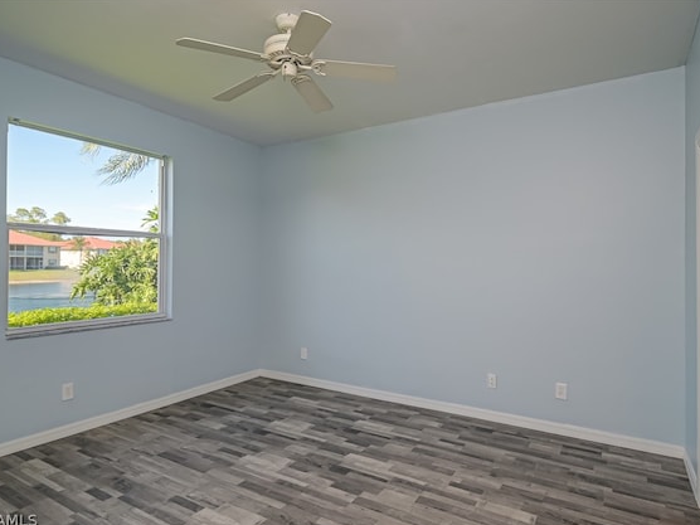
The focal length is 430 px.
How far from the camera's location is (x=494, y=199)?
361 centimetres

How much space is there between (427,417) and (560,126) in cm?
258

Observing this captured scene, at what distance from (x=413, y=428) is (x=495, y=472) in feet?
2.75

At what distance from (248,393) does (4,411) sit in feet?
6.45

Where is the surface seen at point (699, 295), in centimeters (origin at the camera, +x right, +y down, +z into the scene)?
(191, 18, 236)

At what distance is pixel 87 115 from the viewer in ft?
11.1

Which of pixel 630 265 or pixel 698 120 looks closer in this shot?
pixel 698 120

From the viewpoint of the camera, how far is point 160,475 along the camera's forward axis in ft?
8.74

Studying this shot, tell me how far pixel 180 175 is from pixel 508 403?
3.58 m

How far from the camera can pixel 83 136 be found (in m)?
3.39

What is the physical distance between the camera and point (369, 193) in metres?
4.28

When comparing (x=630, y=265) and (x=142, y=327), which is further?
(x=142, y=327)

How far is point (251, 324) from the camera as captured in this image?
16.2 feet

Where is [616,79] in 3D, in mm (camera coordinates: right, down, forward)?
(1912, -1311, 3104)

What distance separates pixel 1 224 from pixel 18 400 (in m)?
1.21

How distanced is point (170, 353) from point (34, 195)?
1731mm

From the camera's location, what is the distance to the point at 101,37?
2.61m

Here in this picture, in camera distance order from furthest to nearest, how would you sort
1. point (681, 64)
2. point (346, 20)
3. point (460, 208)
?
point (460, 208), point (681, 64), point (346, 20)

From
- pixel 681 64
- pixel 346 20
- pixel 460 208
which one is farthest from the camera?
pixel 460 208

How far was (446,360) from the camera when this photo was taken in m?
3.83

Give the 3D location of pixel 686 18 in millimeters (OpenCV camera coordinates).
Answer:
(1813, -1315, 2327)

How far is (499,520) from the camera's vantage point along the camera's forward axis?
2189mm

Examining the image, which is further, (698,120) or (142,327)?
(142,327)
